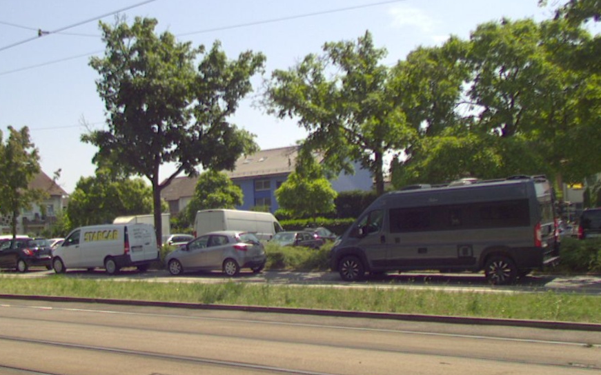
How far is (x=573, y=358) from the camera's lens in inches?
305

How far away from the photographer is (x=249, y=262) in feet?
74.7

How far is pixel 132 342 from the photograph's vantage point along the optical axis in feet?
30.3

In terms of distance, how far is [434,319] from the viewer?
10.6 metres

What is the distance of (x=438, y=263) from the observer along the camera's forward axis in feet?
61.6

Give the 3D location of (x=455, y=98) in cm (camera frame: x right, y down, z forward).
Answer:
(891, -505, 4327)

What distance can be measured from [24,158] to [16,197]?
2.14 metres

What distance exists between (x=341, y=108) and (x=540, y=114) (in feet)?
108

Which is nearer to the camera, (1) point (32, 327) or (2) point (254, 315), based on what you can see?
(1) point (32, 327)

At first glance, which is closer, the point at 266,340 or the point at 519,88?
the point at 266,340

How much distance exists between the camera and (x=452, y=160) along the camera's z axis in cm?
3975

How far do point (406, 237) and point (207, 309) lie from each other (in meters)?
8.02

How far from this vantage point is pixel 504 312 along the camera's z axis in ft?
34.6

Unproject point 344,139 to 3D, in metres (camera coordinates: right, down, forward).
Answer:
(1.43, -1.58, 24.36)

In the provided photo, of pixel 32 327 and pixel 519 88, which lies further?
pixel 519 88

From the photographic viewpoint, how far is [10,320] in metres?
12.1

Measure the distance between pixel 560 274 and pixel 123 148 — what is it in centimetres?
1688

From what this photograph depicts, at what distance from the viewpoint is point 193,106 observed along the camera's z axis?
2824cm

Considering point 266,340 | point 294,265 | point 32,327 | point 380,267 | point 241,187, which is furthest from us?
point 241,187

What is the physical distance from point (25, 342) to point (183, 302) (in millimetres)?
4406

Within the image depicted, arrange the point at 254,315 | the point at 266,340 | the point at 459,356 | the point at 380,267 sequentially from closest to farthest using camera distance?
the point at 459,356
the point at 266,340
the point at 254,315
the point at 380,267

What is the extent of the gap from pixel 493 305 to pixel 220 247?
13.4 m

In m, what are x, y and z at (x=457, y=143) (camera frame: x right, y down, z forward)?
(8.39, -2.26, 39.80)
